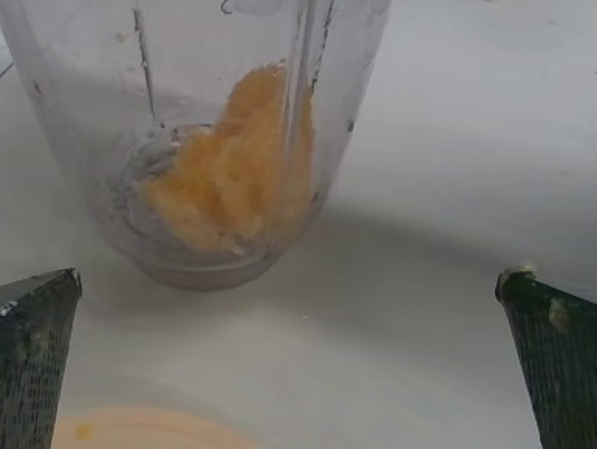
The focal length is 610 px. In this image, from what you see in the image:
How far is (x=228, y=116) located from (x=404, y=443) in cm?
12.2

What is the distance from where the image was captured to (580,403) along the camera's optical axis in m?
0.082

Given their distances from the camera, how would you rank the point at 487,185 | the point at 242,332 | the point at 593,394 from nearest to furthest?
the point at 593,394
the point at 242,332
the point at 487,185

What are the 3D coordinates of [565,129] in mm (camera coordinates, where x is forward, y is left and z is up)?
(338, -140, 50)

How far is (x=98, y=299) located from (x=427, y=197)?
0.503 feet

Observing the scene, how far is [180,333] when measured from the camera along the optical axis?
0.227 m

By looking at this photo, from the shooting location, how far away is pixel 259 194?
202 millimetres

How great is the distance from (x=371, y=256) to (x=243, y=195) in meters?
0.082

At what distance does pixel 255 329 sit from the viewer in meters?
0.232

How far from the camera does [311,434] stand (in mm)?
203

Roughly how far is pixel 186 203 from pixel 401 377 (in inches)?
3.92

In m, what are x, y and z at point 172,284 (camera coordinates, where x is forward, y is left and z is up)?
(0.239, 0.051, -0.024)

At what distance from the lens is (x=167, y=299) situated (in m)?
0.237

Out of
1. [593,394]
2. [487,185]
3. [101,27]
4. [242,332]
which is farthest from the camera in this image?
[487,185]

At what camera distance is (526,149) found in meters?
0.321

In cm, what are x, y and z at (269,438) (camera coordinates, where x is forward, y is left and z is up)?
(19.9, 1.0, -7.1)

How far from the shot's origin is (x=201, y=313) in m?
0.234

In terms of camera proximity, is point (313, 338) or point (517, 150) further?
point (517, 150)

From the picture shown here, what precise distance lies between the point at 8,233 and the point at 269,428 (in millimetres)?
142

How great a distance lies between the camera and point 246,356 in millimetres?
222

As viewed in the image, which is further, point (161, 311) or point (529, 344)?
point (161, 311)

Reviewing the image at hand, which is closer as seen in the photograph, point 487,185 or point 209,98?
point 209,98

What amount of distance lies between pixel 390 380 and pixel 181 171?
0.348 feet
